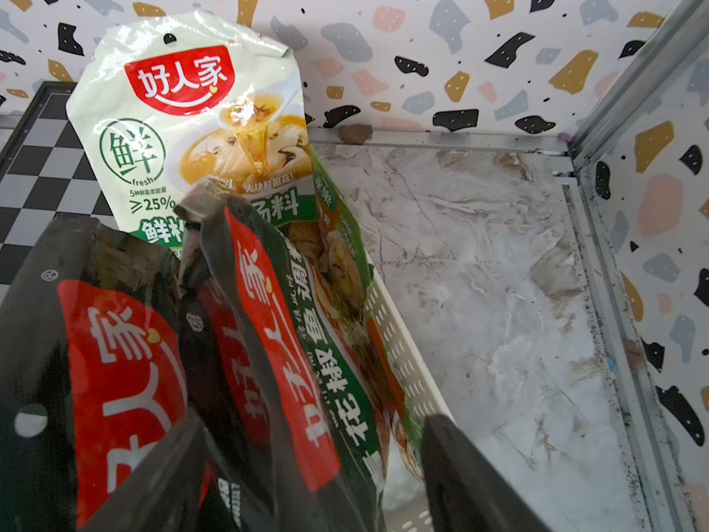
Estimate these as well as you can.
Prompt: Do the fingers need to come up or go down in the wrist cam's view to aim at the packet near x=184, y=106? Tell me briefly.
Response: It has to go up to point at the packet near x=184, y=106.

Prompt: Is it a move to the right to line the TCP up with the packet near x=184, y=106? Answer yes or no.
Response: no

Prompt: Along the gripper's pointing direction, how far is the fingertip plane from the packet near x=184, y=106 in mm? Tell me briefly.
Response: Looks like 227 millimeters.

